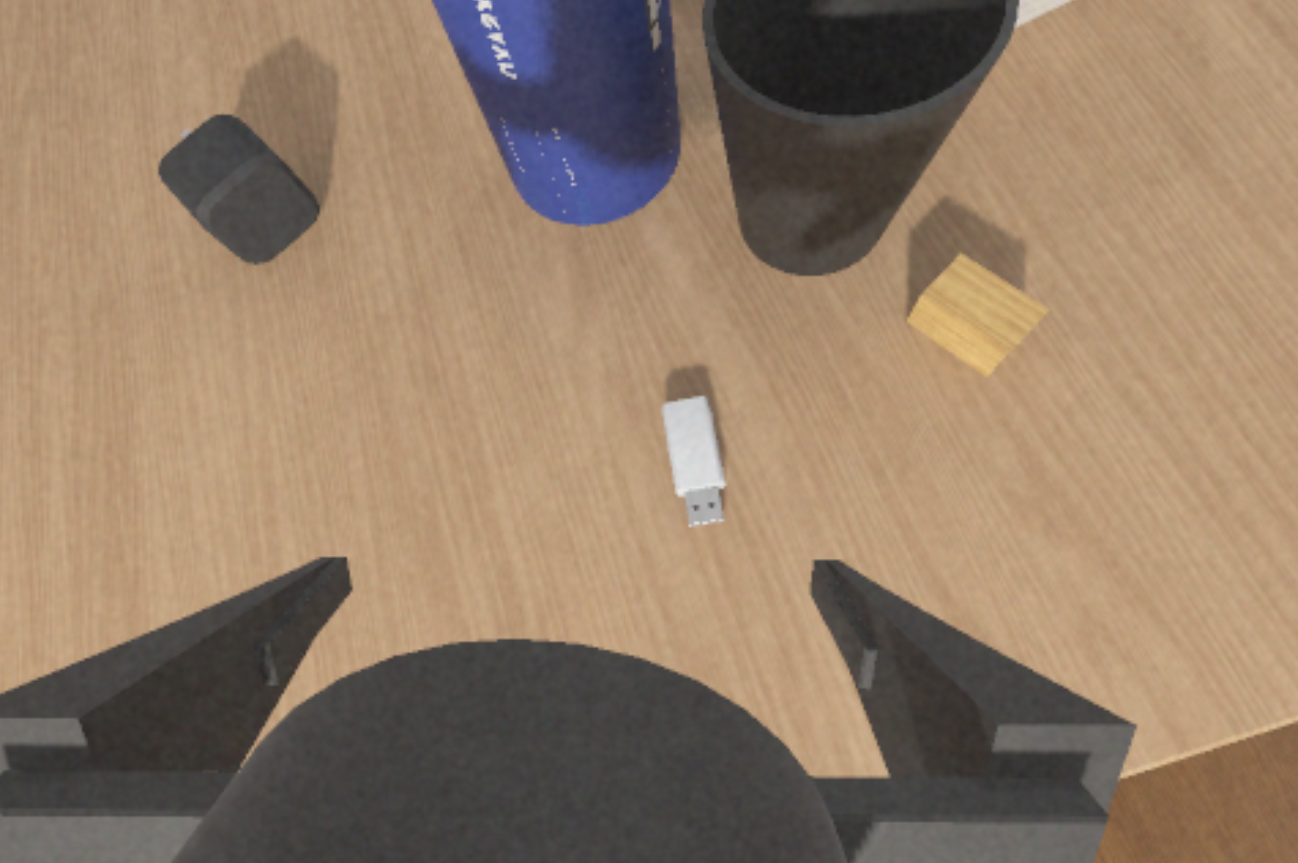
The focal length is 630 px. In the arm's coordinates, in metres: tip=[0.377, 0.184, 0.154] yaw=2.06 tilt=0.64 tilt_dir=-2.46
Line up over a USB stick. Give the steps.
USB stick: pixel (695, 460)
Spot straight below the gripper: (634, 603)
Gap right in the picture ≈ 0.022 m
Gap up in the picture ≈ 0.048 m
Picture right, in the arm's axes = (cos(yaw), sin(yaw)) = (cos(2.06), sin(2.06)) = (-0.470, 0.883)
Picture up, in the arm's axes = (-sin(yaw), cos(yaw)) = (-0.883, -0.470)
Move = gap right × picture right + gap up × picture up = 0.022 × (-0.470, 0.883) + 0.048 × (-0.883, -0.470) = (-0.053, -0.003) m
New position = tip + move = (0.377, 0.184) + (-0.053, -0.003) = (0.324, 0.181) m
Length of the move = √((-0.053)² + (-0.003)²) = 0.053 m
Lined up before moving (within 0.02 m)? 0.053 ≥ 0.02, so no
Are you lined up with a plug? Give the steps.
Plug: pixel (239, 189)
Spot straight below the gripper: (634, 603)
Gap right in the picture ≈ -0.153 m
Gap up in the picture ≈ 0.159 m
Picture right, in the arm's axes = (cos(yaw), sin(yaw)) = (cos(2.06), sin(2.06)) = (-0.470, 0.883)
Picture up, in the arm's axes = (-sin(yaw), cos(yaw)) = (-0.883, -0.470)
Move = gap right × picture right + gap up × picture up = -0.153 × (-0.470, 0.883) + 0.159 × (-0.883, -0.470) = (-0.068, -0.210) m
New position = tip + move = (0.377, 0.184) + (-0.068, -0.210) = (0.309, -0.026) m
Length of the move = √((-0.068)² + (-0.210)²) = 0.221 m
Lined up (within 0.02 m)? 0.221 ≥ 0.02, so no
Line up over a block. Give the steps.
Block: pixel (976, 315)
Spot straight below the gripper: (634, 603)
Gap right in the picture ≈ 0.117 m
Gap up in the picture ≈ 0.092 m
Picture right, in the arm's axes = (cos(yaw), sin(yaw)) = (cos(2.06), sin(2.06)) = (-0.470, 0.883)
Picture up, in the arm's axes = (-sin(yaw), cos(yaw)) = (-0.883, -0.470)
Move = gap right × picture right + gap up × picture up = 0.117 × (-0.470, 0.883) + 0.092 × (-0.883, -0.470) = (-0.136, 0.060) m
New position = tip + move = (0.377, 0.184) + (-0.136, 0.060) = (0.241, 0.244) m
Length of the move = √((-0.136)² + 0.060²) = 0.149 m
Lined up before moving (within 0.02 m)? 0.149 ≥ 0.02, so no
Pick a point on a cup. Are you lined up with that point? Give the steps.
Cup: pixel (848, 47)
Spot straight below the gripper: (634, 603)
Gap right in the picture ≈ 0.080 m
Gap up in the picture ≈ 0.182 m
Picture right, in the arm's axes = (cos(yaw), sin(yaw)) = (cos(2.06), sin(2.06)) = (-0.470, 0.883)
Picture up, in the arm's axes = (-sin(yaw), cos(yaw)) = (-0.883, -0.470)
Move = gap right × picture right + gap up × picture up = 0.080 × (-0.470, 0.883) + 0.182 × (-0.883, -0.470) = (-0.198, -0.015) m
New position = tip + move = (0.377, 0.184) + (-0.198, -0.015) = (0.179, 0.169) m
Length of the move = √((-0.198)² + (-0.015)²) = 0.199 m
Lined up (within 0.02 m)? 0.199 ≥ 0.02, so no
